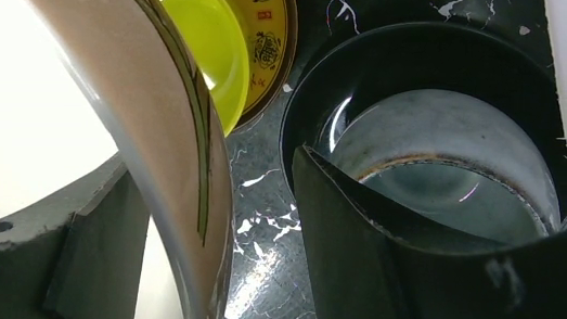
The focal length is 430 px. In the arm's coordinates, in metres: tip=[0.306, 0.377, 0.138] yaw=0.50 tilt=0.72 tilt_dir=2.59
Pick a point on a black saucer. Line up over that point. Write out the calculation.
Black saucer: pixel (361, 67)
Where the gripper would land: (296, 89)
Offset right in the image ≈ 0.034 m
Offset up in the image ≈ 0.014 m
Image right, in the arm's axes = (cos(yaw), sin(yaw)) = (cos(0.50), sin(0.50)) = (0.878, 0.479)
Image up, in the arm's axes = (-sin(yaw), cos(yaw)) = (-0.479, 0.878)
Move = offset right × image right + offset up × image up = 0.034 × (0.878, 0.479) + 0.014 × (-0.479, 0.878) = (0.023, 0.029) m
Target = tip + move = (0.306, 0.377) + (0.023, 0.029) = (0.329, 0.406) m
Distance to move = √(0.023² + 0.029²) = 0.037 m
Lined up before the move (within 0.02 m)? 0.037 ≥ 0.02, so no
